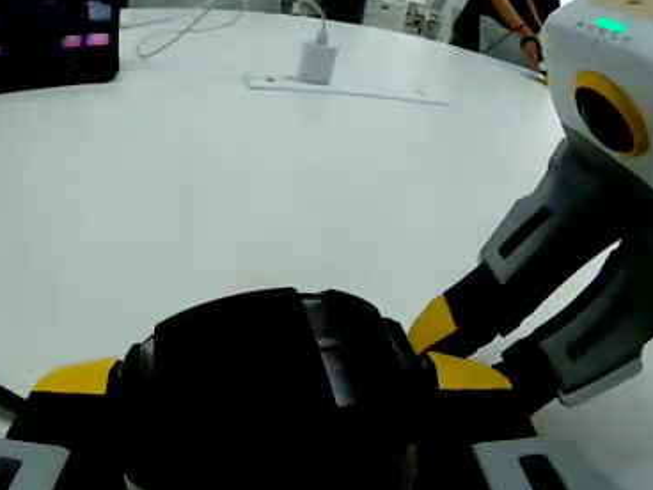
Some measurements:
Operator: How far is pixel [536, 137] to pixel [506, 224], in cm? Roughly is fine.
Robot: 50
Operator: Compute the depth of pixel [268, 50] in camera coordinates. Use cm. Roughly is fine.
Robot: 56
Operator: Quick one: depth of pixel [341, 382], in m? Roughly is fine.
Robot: 0.08
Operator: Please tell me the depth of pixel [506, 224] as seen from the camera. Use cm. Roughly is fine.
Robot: 15
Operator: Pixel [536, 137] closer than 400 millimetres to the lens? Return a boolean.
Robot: false
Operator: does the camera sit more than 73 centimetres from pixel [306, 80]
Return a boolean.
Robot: false
